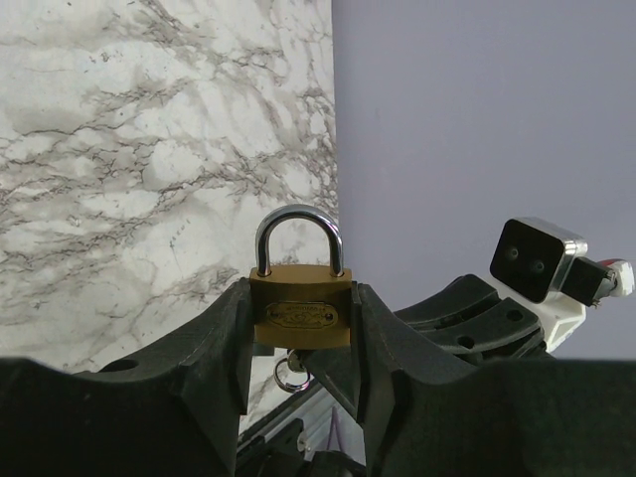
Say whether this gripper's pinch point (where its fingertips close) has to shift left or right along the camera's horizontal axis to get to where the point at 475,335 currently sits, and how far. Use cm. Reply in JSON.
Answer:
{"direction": "right", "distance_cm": 8.2}

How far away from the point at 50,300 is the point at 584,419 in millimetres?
352

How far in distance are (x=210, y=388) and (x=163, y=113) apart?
1.231 feet

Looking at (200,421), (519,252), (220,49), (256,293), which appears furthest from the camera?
(220,49)

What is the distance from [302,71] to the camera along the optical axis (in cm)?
63.1

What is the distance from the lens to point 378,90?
28.51 inches

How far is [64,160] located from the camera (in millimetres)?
305

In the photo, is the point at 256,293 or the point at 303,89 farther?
the point at 303,89

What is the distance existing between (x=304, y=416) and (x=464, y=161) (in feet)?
1.651

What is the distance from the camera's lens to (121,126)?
34.9cm

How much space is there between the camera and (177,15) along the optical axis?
40.5 cm

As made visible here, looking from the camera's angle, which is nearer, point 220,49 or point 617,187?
point 220,49

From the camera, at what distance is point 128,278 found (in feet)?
1.165

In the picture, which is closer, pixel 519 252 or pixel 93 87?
pixel 519 252

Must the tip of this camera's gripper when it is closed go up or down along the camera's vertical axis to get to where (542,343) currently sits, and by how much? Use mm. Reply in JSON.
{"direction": "down", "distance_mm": 34}

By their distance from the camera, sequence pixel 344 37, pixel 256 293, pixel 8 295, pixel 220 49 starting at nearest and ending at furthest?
pixel 256 293
pixel 8 295
pixel 220 49
pixel 344 37

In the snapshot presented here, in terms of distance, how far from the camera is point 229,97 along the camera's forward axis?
18.77 inches

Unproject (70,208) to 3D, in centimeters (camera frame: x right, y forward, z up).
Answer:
(-20.2, 31.0, 2.8)

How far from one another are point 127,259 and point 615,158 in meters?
0.661

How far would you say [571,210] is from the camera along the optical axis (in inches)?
23.50

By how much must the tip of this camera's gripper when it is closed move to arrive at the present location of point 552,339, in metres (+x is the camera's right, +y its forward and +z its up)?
(0.133, 0.062, -0.034)

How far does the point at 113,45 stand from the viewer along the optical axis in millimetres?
343

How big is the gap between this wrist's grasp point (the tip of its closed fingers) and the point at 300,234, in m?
0.479

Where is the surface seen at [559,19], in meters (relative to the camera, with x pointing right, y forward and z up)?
(0.365, 0.589, 0.342)

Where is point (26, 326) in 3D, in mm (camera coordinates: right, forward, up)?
(-216, 282, -61)

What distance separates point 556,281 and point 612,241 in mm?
467

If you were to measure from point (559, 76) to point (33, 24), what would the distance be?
0.665 meters
